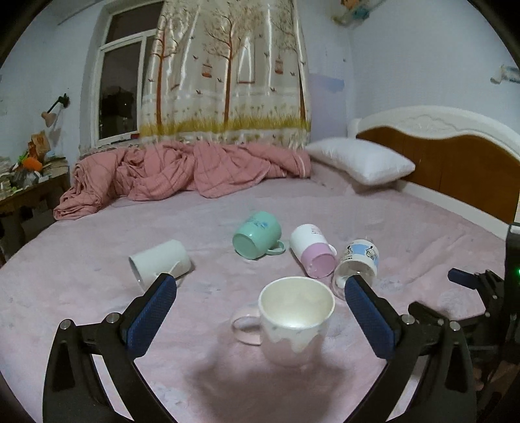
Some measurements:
Write the position of the cup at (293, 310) relative to the camera as x, y, z, in centimeters, using the axes x right, y down, z forward. (4.4, 12.2, 24.0)
